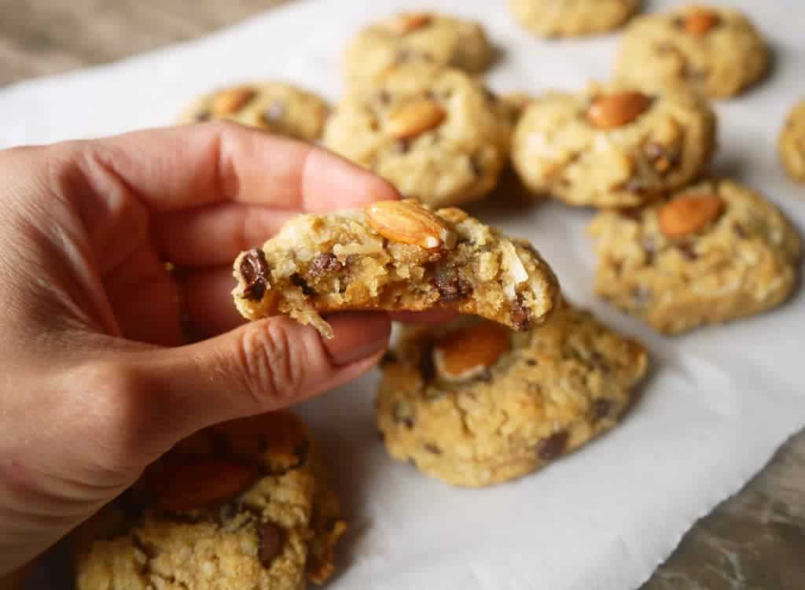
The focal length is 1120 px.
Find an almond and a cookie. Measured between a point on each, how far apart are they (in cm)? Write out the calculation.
Almond: at (200, 484), depth: about 22.8 cm
Cookie: at (395, 268), depth: about 19.8 cm
Gap in the image plane: about 5.9 cm
Depth gap = 22.8 - 19.8 = 3.0 cm
Distance = sqrt(gap in the image plane^2 + depth gap^2) = sqrt(5.9^2 + 3.0^2) = 6.6 cm
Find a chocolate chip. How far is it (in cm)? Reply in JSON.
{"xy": [255, 274], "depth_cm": 18.8}
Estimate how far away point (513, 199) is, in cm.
30.7
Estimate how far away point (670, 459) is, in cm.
24.4
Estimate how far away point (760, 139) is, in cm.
31.5
